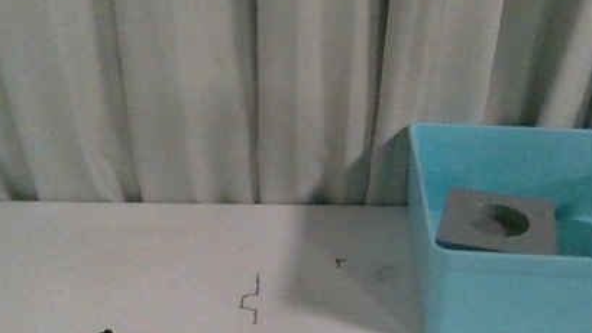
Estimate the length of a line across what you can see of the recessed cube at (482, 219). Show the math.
True size ~ 9.1 cm
Endpoints: (442, 216), (554, 225)
Size in the image = sqrt((554 - 442)**2 + (225 - 216)**2) = 112 px
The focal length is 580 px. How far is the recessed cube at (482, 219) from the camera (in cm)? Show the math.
Distance = focal length * true size / size in the image = 580 * 9.1 / 112 = 47.1 cm
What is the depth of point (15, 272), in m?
0.553
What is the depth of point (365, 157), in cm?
62.1
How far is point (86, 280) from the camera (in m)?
0.544
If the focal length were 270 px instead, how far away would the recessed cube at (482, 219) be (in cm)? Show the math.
Distance = focal length * true size / size in the image = 270 * 9.1 / 112 = 21.9 cm
